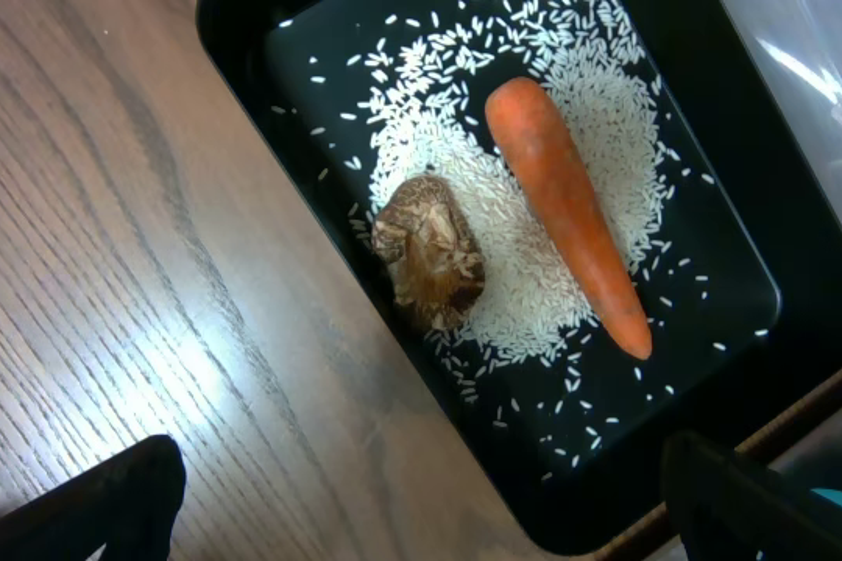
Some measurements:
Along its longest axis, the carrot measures 0.14 meters.
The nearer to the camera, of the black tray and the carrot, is the carrot.
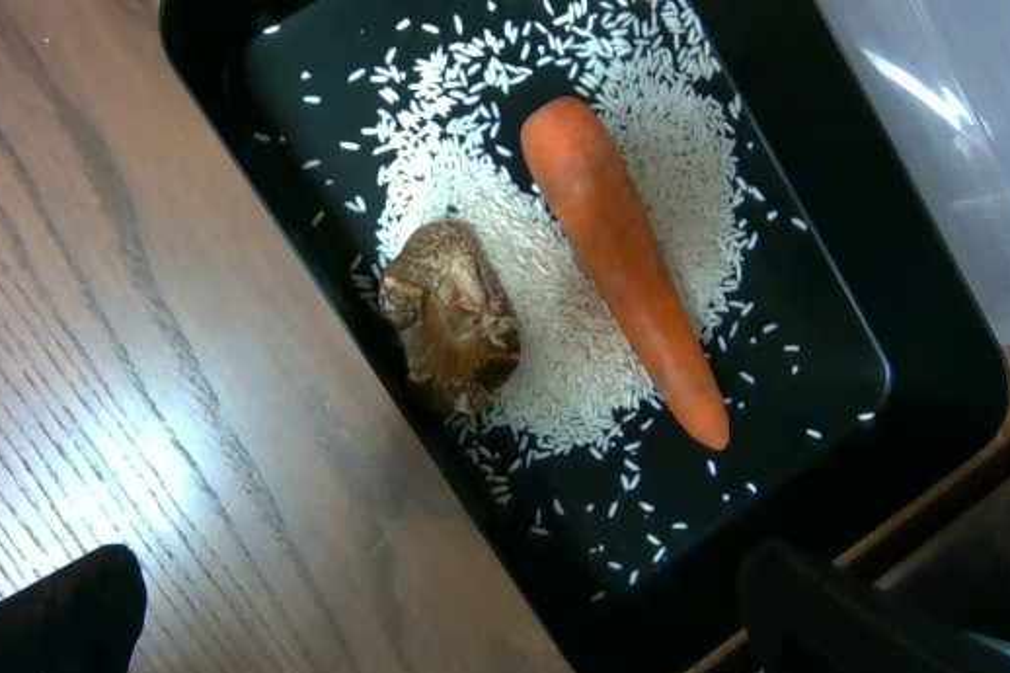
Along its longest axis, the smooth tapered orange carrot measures 0.14 meters.
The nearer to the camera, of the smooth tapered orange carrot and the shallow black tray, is the smooth tapered orange carrot.
